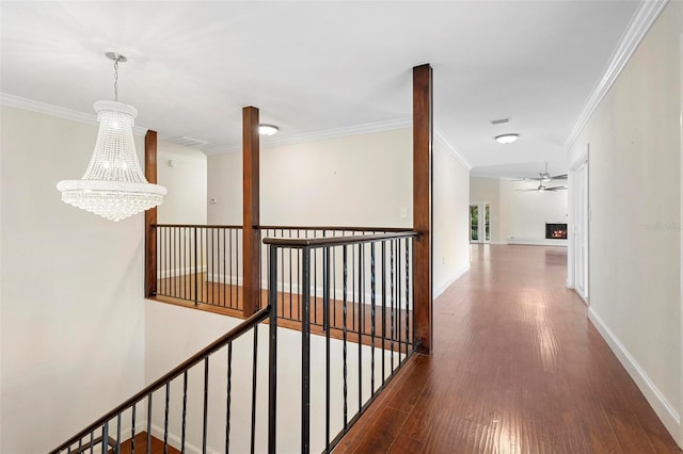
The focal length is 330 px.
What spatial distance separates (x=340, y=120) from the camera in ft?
13.7

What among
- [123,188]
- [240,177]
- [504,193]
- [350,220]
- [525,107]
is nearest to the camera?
[123,188]

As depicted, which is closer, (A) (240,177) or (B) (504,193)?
(A) (240,177)

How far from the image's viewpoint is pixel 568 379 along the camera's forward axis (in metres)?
2.29

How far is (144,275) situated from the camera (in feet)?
15.5

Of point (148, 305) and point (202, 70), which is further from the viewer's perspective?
point (148, 305)

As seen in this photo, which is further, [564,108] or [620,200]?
[564,108]

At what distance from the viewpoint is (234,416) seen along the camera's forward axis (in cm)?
391

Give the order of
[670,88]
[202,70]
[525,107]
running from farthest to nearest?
1. [525,107]
2. [202,70]
3. [670,88]

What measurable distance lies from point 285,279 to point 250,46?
335 centimetres

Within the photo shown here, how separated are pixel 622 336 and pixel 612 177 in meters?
1.26

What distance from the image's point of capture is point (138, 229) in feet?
15.2

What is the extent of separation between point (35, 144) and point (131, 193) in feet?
7.44

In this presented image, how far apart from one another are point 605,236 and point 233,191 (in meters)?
4.97

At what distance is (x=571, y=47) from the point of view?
7.82ft

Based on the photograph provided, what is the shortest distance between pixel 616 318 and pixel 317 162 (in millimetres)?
3719

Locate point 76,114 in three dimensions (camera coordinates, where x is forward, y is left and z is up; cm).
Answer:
(390, 310, 131)

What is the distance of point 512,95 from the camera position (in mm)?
3256

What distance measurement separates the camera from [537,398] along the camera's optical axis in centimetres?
205

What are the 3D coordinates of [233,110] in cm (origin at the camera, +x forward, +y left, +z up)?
(381, 123, 133)

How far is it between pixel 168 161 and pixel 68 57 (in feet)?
13.8

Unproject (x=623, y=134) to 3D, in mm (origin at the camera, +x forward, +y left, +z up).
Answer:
(2467, -2083, 681)

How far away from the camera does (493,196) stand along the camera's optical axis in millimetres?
12500
